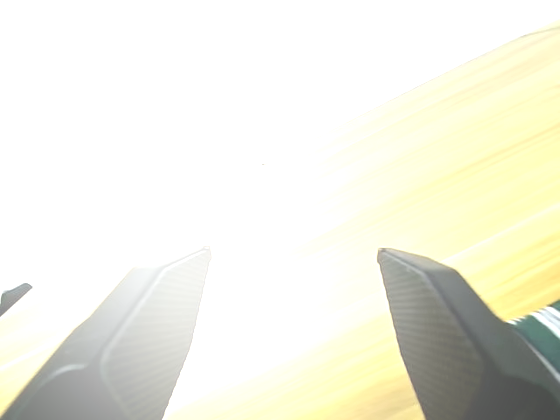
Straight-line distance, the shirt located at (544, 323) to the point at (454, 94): 55.8 cm.
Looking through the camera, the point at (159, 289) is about 6.7 cm away.
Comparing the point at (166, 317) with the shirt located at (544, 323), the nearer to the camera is the point at (166, 317).
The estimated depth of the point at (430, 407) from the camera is 6.6 cm.
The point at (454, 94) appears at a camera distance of 54.4 cm.
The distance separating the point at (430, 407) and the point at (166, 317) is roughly 7.1 cm.
